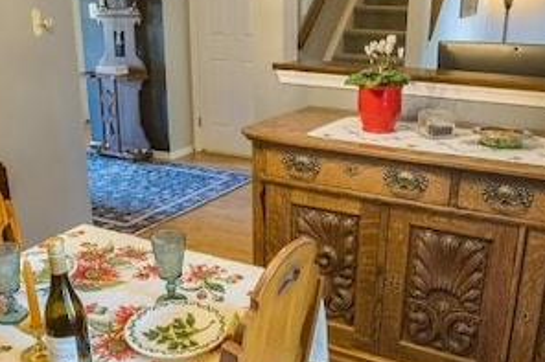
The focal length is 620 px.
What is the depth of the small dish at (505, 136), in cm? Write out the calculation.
Edges: (477, 134), (526, 139)
Physical span ≈ 15.3 cm
Apparent span = √((526 − 477)² + (139 − 134)²) = 49 px
Distance = focal length × physical span ÷ apparent span = 620 × 15.3 ÷ 49 = 193.6 cm
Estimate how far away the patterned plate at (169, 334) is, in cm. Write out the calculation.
Edges: (123, 331), (228, 331)
Physical span ≈ 21.6 cm
Apparent span = 228 − 123 = 105 px
Distance = focal length × physical span ÷ apparent span = 620 × 21.6 ÷ 105 = 127.5 cm
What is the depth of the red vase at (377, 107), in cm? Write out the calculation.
Edges: (380, 86), (380, 134)
Physical span ≈ 16.0 cm
Apparent span = 134 − 86 = 48 px
Distance = focal length × physical span ÷ apparent span = 620 × 16.0 ÷ 48 = 206.7 cm
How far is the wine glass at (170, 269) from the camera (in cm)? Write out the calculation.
Edges: (168, 229), (168, 300)
Physical span ≈ 16.4 cm
Apparent span = 300 − 229 = 71 px
Distance = focal length × physical span ÷ apparent span = 620 × 16.4 ÷ 71 = 143.2 cm
